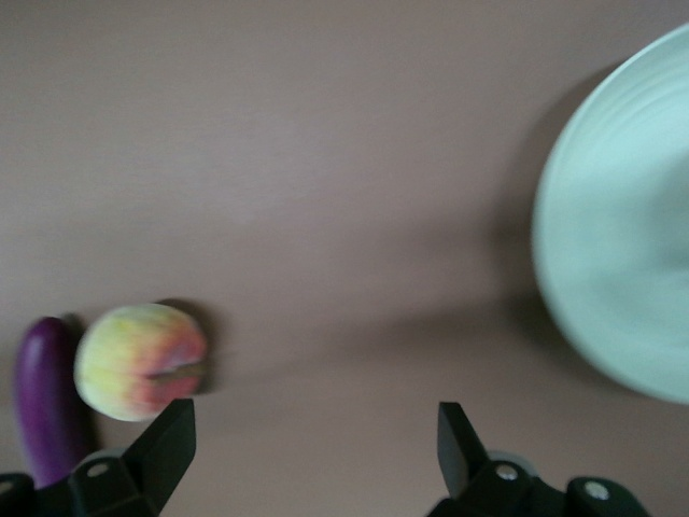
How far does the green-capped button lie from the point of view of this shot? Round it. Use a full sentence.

There isn't a green-capped button in this view.

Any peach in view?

yes

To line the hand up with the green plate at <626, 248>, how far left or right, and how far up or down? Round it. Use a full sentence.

For a straight-on approach to the green plate at <626, 248>, shift the end effector 19 cm to the right and 5 cm up.

